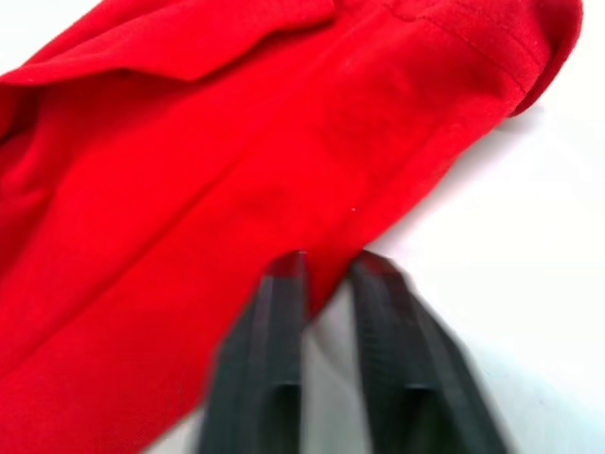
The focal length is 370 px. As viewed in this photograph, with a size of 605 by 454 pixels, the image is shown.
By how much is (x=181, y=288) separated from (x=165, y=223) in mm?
23

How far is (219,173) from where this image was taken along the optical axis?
0.392 ft

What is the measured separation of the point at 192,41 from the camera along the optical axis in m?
0.130

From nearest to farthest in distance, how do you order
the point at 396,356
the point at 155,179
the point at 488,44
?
the point at 396,356
the point at 488,44
the point at 155,179

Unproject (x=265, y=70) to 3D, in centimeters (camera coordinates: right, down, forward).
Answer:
(-1.3, -5.7, 13.3)

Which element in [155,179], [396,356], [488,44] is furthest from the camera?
[155,179]

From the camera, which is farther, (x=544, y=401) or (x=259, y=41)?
(x=259, y=41)

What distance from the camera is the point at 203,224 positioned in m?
0.117

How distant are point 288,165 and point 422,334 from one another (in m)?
0.064

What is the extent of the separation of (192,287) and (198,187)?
3.2 cm

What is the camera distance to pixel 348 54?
0.375ft

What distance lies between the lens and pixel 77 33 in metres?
0.140

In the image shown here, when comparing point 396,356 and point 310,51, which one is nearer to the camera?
point 396,356

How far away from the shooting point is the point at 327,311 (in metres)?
0.106

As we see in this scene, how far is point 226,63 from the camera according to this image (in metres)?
0.133

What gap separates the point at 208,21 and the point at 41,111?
0.073 m

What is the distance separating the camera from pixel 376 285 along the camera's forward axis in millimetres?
76

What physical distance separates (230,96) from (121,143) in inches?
1.81

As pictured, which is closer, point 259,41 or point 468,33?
point 468,33

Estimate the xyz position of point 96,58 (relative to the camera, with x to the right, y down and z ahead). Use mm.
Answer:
(-70, -57, 123)

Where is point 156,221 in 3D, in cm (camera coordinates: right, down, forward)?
(-4.8, -0.2, 12.1)

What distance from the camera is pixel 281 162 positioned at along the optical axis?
0.113 metres

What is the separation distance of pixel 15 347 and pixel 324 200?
4.26 inches
